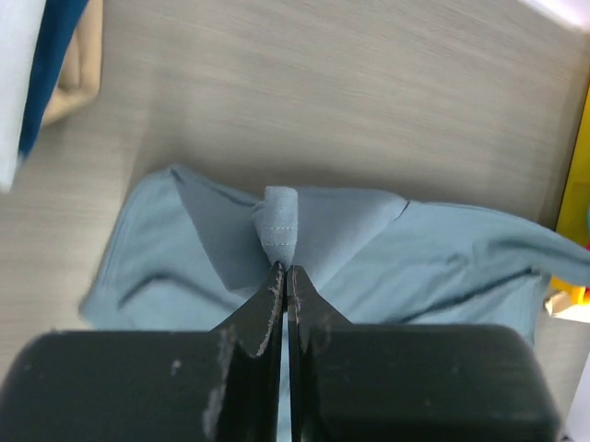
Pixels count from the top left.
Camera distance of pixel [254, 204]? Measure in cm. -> 33.3
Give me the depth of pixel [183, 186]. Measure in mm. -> 310
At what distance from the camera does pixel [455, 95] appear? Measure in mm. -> 422
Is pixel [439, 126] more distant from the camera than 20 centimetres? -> Yes
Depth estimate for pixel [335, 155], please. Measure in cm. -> 37.1
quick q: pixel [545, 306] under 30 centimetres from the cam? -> No
